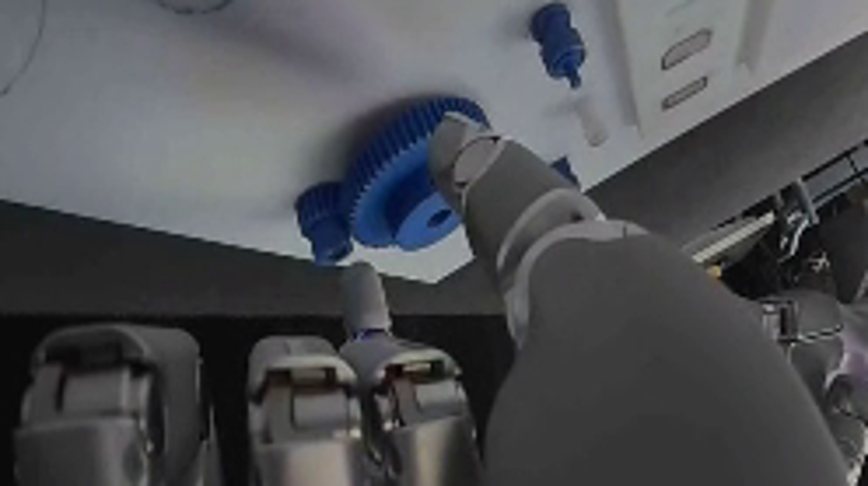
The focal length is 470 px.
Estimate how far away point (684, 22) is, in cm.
15.3
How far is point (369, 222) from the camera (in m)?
0.167
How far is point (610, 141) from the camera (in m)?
0.239
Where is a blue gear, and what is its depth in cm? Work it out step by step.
Location: (390, 190)
Opposite edges: (390, 241), (428, 103)
Apparent size = sqrt((428 - 390)**2 + (241 - 103)**2) = 143 px
True size ~ 4.6 cm
Depth = focal length * true size / apparent size = 470 * 4.6 / 143 = 15.1 cm
